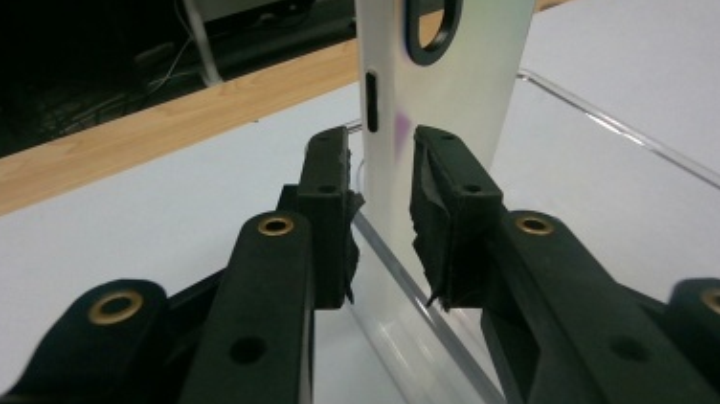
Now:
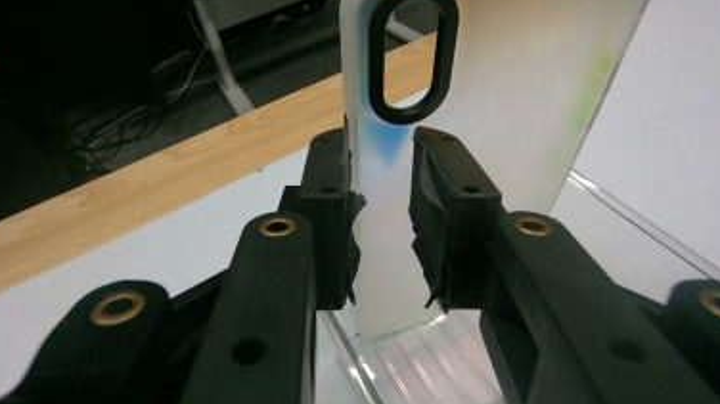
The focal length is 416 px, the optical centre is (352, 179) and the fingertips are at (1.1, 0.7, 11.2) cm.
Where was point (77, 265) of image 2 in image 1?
[67, 199]
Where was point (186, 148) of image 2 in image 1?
[178, 106]
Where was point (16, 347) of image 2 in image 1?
out of view
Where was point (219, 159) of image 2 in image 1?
[212, 115]
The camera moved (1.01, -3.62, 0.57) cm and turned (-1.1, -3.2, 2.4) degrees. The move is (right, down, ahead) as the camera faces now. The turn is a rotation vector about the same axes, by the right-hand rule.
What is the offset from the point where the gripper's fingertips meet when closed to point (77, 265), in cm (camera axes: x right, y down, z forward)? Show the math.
Match in image 1: (67, 199)
Lens distortion: small
Without the rotation = (67, 199) rotated by (1.1, 3.2, -2.4) degrees = (101, 201)
Parallax in y = 201 − 265 = -64 px
Pixels from centre = 201 − 179 = 22 px
Depth = (focal length × move down − pixels from centre × move ahead) ÷ parallax = (416 × (-3.62) − 22 × 0.57) ÷ (-64) = (-1505.92 − 12.54) ÷ (-64) = -1518.46 ÷ (-64) = 23.7 cm
Right of the camera ≈ -15.8 cm
Down from the camera ≈ 5.0 cm
Offset = (right, down, depth) − fingertips = (-15.8, 5.0, 23.7) − (1.1, 0.7, 11.2) = (-16.9, 4.3, 12.5) cm
Between the fingers? no
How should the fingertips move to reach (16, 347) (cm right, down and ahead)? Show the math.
Match in image 1: out of view, so can't triangulate
Depth by eye ≈ 20.1 cm
Right of the camera ≈ -16.4 cm
Down from the camera ≈ 8.2 cm
Offset = (right, down, depth) − fingertips = (-16.4, 8.2, 20.1) − (1.1, 0.7, 11.2) = (-17.5, 7.5, 8.9) cm
Between the fingers? no
